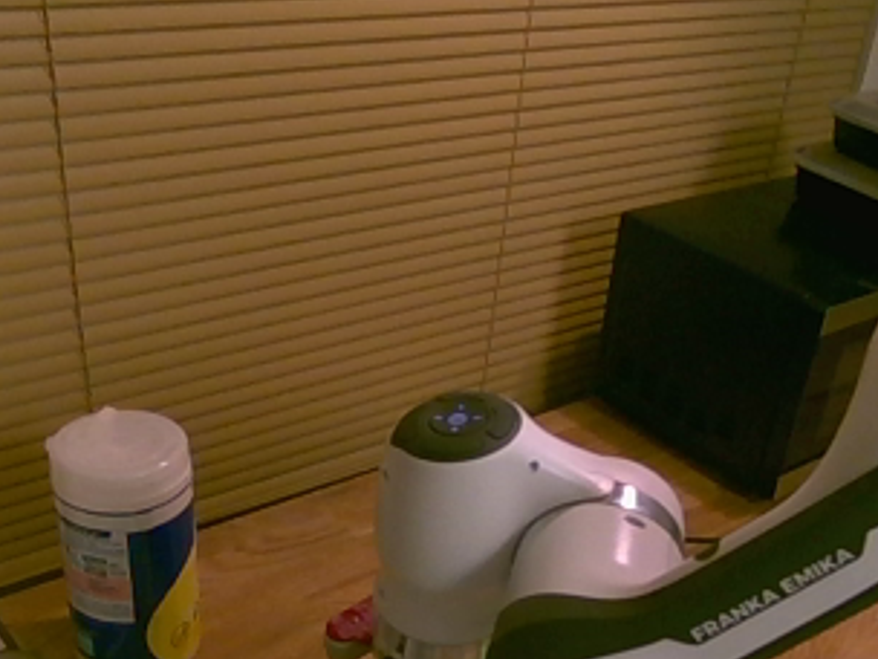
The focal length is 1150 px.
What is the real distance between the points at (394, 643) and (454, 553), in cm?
9.2
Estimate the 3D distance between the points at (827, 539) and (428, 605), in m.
0.24
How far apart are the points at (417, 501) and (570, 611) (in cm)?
11.0
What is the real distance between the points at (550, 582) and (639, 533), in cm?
6.1
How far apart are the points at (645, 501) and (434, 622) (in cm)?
14.0
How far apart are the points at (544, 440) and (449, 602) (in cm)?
10.8
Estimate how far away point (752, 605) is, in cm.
52.8
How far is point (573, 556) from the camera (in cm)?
59.3
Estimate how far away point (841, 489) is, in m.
0.51
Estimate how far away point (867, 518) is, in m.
0.50
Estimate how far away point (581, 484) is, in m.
0.62
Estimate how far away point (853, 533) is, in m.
0.51
